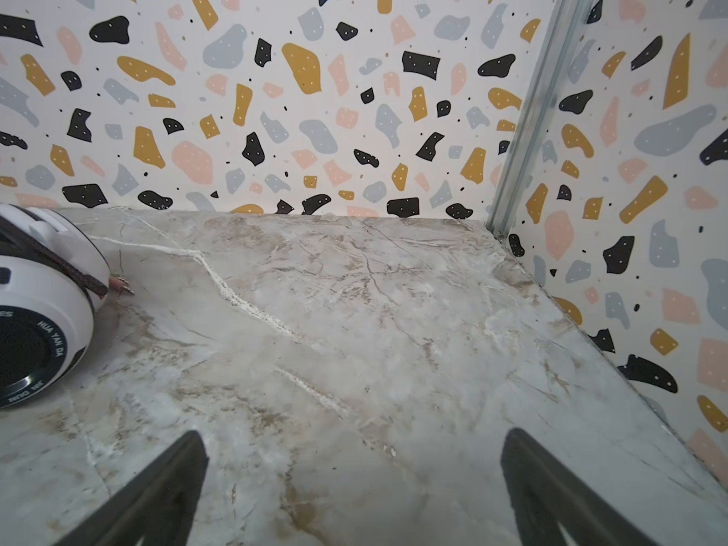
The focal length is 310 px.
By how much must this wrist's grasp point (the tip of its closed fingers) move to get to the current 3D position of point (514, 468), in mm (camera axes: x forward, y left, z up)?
(-4, -47, -3)

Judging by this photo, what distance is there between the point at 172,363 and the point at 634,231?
463 mm

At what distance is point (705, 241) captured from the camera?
27.7cm

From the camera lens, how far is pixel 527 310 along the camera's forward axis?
1.098 feet

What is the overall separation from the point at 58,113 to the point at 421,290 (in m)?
0.527

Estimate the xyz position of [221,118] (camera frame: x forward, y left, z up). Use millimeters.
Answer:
(425, 202, 204)

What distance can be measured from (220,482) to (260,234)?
0.291 m

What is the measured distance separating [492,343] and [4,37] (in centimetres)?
64.4

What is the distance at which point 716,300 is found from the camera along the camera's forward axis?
0.881ft

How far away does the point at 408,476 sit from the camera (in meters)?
0.193

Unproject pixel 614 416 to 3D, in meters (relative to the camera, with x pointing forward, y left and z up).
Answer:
(0.243, -0.192, -0.103)

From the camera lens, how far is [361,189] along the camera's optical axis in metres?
0.501

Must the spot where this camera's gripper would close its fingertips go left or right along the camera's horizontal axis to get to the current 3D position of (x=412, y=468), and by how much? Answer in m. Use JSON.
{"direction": "right", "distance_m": 0.035}

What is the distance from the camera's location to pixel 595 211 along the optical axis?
37.8cm

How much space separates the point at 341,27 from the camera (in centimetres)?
38.7

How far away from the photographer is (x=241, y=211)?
0.496 meters

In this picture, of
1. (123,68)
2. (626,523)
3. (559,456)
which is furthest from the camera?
(123,68)

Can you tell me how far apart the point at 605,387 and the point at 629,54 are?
1.095 ft

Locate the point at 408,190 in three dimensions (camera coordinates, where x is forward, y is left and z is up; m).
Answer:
(0.510, -0.073, 0.128)

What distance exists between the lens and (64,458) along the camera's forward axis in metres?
0.180

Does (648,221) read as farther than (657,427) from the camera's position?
Yes

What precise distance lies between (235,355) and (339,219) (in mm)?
270

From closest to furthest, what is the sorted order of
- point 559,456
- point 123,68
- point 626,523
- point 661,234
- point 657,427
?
point 626,523
point 559,456
point 657,427
point 661,234
point 123,68

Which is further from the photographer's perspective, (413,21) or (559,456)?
(413,21)

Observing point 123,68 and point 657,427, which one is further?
point 123,68

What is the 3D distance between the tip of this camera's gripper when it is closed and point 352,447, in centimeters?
12.3

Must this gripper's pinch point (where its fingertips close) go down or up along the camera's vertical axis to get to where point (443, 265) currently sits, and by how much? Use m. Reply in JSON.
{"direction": "up", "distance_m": 0.059}
